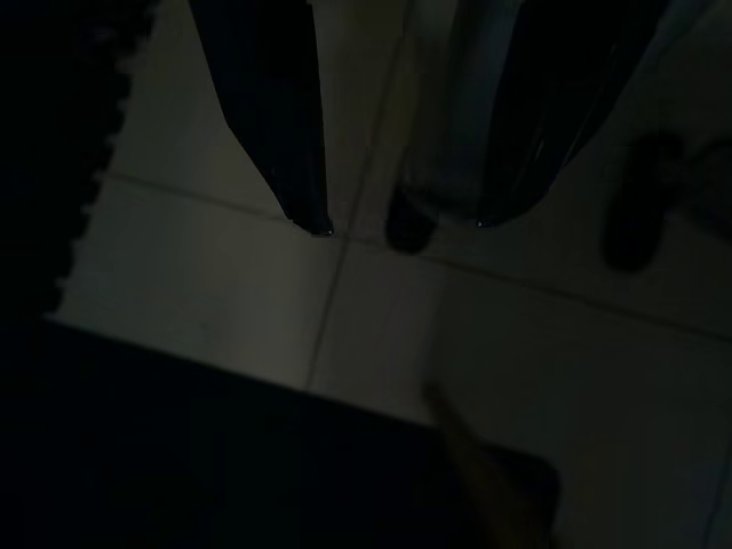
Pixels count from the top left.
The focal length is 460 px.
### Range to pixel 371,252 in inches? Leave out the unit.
27.2

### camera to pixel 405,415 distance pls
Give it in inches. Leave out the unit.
26.9

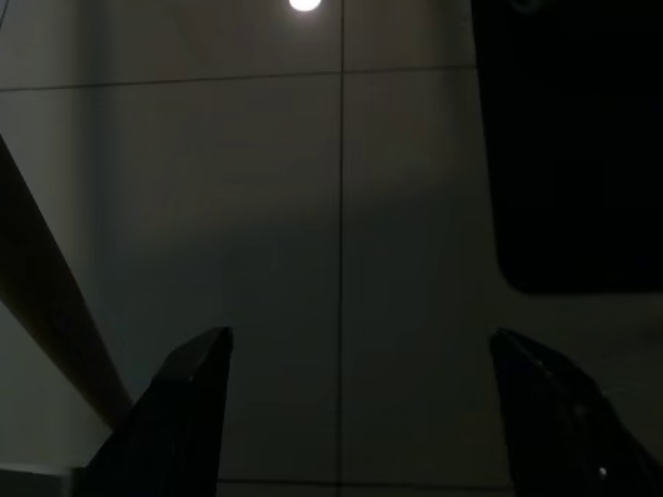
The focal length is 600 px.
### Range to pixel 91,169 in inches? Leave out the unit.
36.8

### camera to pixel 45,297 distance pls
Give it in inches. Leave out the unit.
16.4

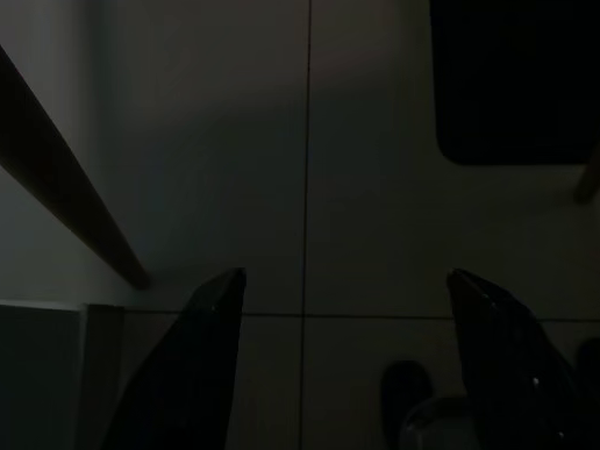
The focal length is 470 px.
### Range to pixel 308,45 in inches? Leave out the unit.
32.7

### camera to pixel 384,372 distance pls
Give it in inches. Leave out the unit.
26.9

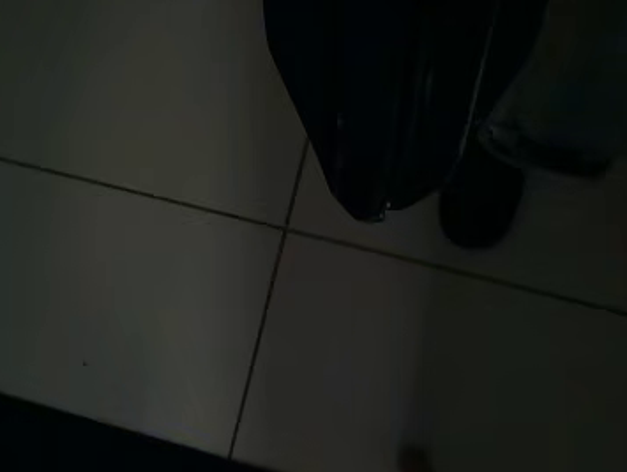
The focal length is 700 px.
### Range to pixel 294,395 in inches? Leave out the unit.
28.2

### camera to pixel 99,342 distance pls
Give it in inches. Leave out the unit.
30.0

